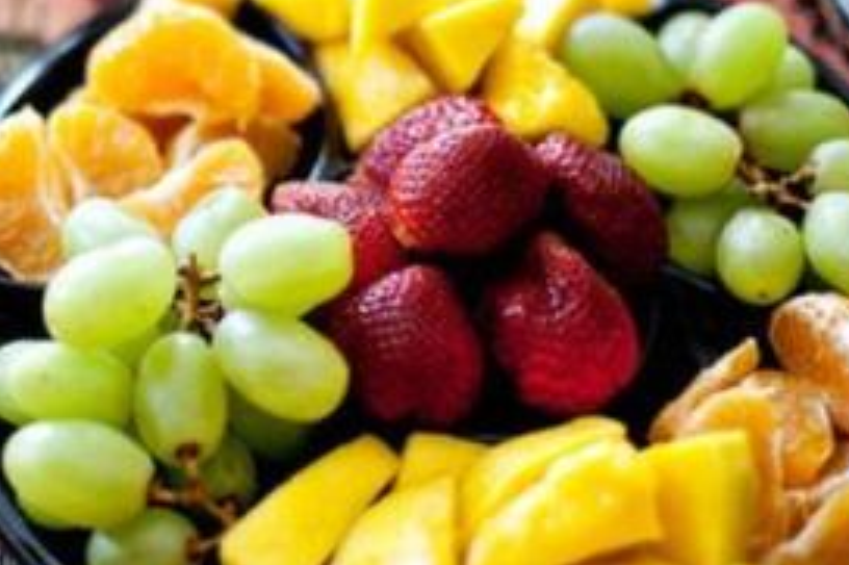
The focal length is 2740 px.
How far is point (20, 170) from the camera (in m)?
0.68
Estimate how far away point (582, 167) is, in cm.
64.2
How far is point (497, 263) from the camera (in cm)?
63.4
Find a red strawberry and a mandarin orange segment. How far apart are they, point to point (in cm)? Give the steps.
Red strawberry: pixel (560, 329), depth ≈ 61.7 cm
Mandarin orange segment: pixel (20, 195), depth ≈ 67.5 cm
Difference in the image plane ≈ 12.7 cm
Depth difference = 67.5 − 61.7 = 5.8 cm
Straight-line distance = √(difference in the image plane² + depth difference²) = √(12.7² + 5.8²) = 14.0 cm
